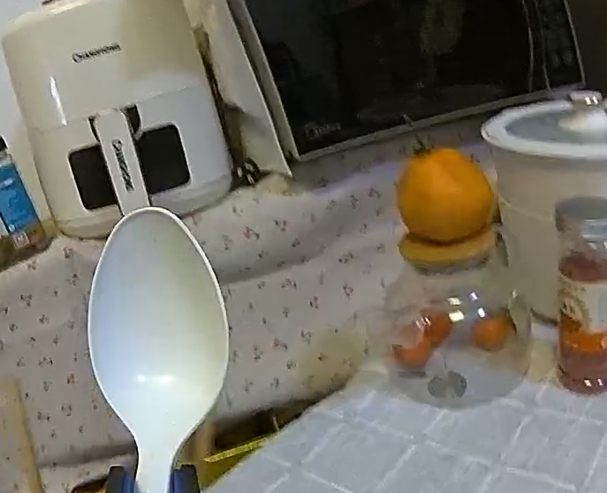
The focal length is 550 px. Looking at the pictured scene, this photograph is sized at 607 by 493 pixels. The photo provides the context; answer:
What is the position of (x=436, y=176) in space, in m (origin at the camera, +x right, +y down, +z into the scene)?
(0.104, -0.056, 0.409)

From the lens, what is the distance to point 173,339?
136 mm

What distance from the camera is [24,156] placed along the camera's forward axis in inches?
24.84

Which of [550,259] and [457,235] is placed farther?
[550,259]

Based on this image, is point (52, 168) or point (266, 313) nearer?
point (52, 168)

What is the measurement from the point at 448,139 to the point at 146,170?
37.6cm

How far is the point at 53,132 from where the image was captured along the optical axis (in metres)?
0.575

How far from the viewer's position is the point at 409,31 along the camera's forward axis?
585 mm

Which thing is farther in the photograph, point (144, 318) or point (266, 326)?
point (266, 326)

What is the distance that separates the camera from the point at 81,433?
61.1 centimetres

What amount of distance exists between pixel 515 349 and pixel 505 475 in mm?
159

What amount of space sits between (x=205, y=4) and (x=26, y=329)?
1.524 feet

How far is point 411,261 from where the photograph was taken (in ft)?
1.431

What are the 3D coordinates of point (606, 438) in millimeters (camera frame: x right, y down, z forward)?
(243, 127, 355)

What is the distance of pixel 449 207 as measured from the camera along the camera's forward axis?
1.330 ft

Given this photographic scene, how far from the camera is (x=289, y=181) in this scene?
652mm

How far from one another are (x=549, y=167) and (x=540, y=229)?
2.38 inches
